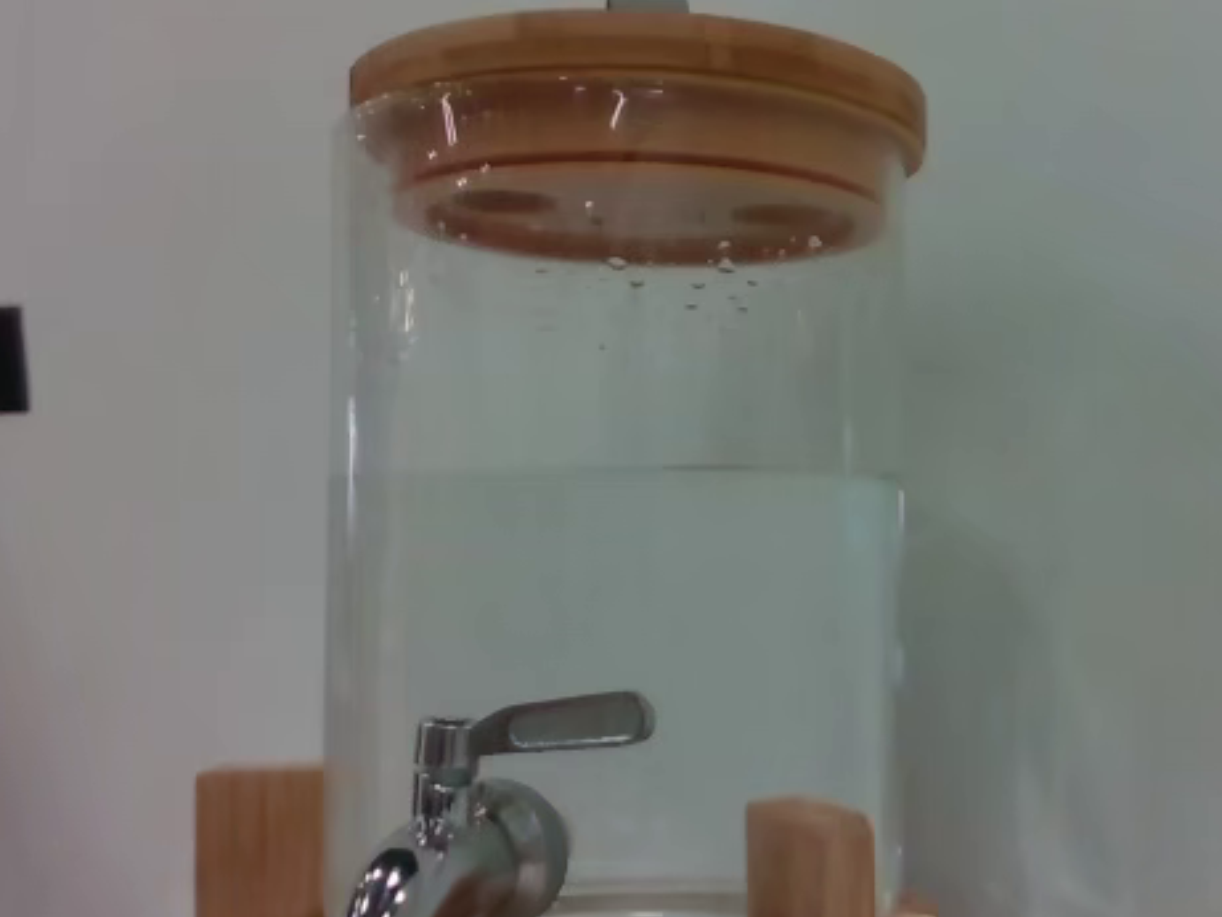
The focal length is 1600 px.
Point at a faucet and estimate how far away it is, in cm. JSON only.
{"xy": [475, 867], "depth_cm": 34.1}
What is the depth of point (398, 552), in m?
0.384
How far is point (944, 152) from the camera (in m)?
0.529
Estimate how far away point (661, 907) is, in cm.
37.0
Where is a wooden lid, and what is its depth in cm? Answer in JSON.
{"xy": [693, 46], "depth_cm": 36.4}
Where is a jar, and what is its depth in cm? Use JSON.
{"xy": [616, 359], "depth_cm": 37.6}
